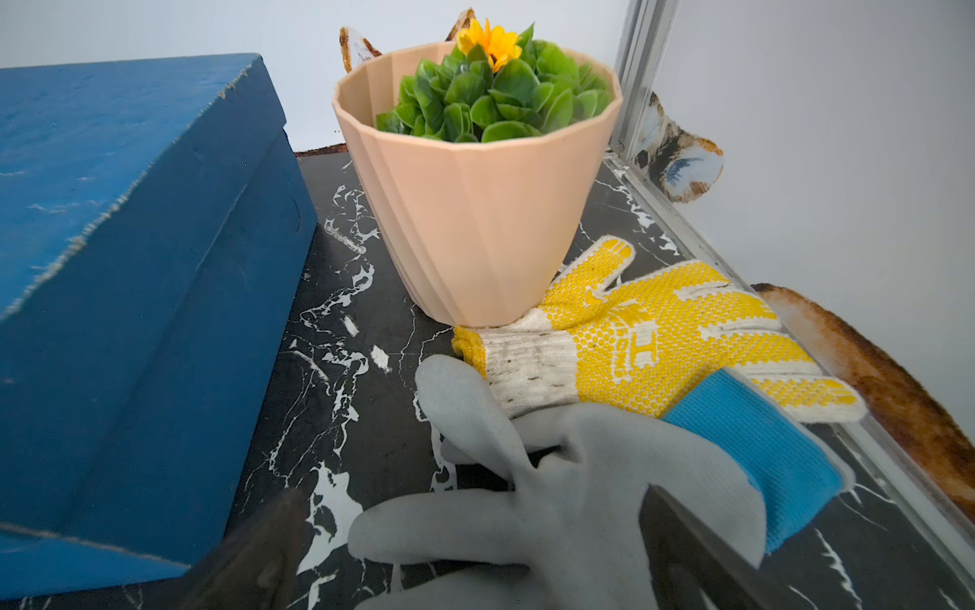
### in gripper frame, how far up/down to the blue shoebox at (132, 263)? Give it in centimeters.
Up 4.8 cm

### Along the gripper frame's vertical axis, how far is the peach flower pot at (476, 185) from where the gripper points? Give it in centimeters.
Up 6.9 cm

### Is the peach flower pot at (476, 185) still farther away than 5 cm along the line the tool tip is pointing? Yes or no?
Yes

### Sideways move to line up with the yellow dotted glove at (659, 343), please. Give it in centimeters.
Right 10.6 cm

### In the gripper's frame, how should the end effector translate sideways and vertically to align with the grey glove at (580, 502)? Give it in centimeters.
Right 4.2 cm, down 3.6 cm

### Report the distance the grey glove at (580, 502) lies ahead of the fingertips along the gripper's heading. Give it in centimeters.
2.6 cm

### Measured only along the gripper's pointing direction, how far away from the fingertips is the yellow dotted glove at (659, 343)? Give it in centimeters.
10.6 cm

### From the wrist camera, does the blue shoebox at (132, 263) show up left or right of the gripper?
Left

